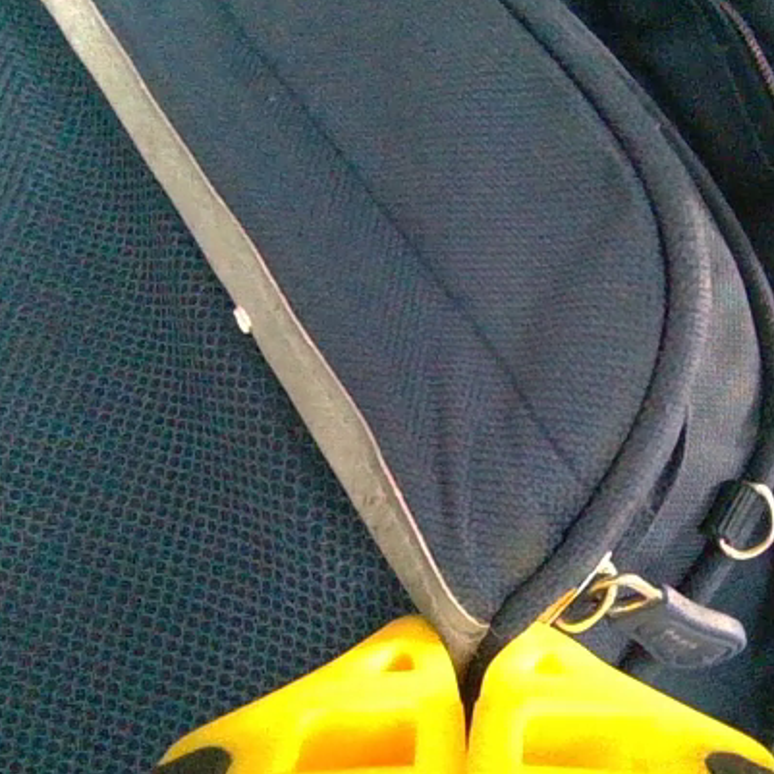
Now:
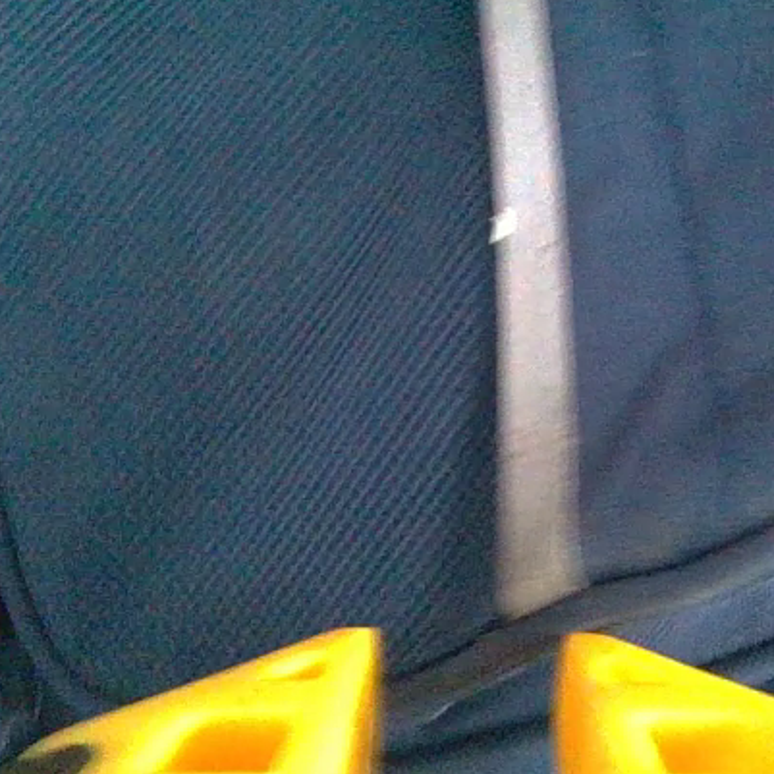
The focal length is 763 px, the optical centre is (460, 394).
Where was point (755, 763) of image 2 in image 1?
on the gripper
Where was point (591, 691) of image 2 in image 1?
on the gripper
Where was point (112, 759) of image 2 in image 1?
on the gripper
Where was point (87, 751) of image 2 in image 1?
on the gripper
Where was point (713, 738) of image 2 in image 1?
on the gripper
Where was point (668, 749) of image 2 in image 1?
on the gripper
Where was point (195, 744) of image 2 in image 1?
on the gripper
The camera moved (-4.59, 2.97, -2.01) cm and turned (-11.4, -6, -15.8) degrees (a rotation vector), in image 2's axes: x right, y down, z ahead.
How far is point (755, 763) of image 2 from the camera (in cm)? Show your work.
In image 1: it moves with the camera, so can't triangulate
Depth by eye ≈ 6.9 cm
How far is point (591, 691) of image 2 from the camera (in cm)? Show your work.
In image 1: it moves with the camera, so can't triangulate
Depth by eye ≈ 7.5 cm
